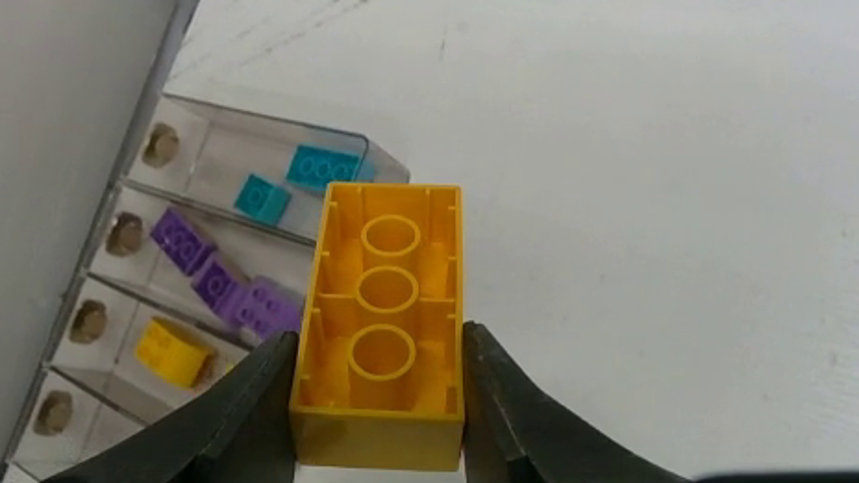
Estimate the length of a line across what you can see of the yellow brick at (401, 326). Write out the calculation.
Real span ≈ 3.1 cm
Opposite edges: (302, 326), (460, 326)
Span in the image = 460 − 302 = 158 px
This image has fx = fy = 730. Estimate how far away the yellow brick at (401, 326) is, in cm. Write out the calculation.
Distance from the camera = focal length × real span / span in the image = 730 × 3.1 / 158 = 14.3 cm
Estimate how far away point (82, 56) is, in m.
0.728
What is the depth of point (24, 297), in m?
0.736
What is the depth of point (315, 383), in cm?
14.0
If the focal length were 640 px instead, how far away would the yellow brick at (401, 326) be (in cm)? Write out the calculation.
Distance from the camera = focal length × real span / span in the image = 640 × 3.1 / 158 = 12.6 cm
